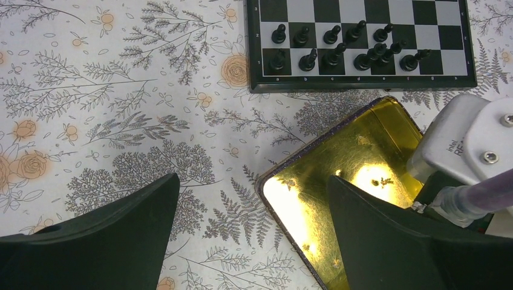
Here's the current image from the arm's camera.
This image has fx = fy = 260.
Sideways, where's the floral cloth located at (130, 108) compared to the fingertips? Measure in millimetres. Left 137 mm
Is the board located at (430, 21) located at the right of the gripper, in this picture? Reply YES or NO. YES
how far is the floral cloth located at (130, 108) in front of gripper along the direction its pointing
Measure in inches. Approx. 5.3 in
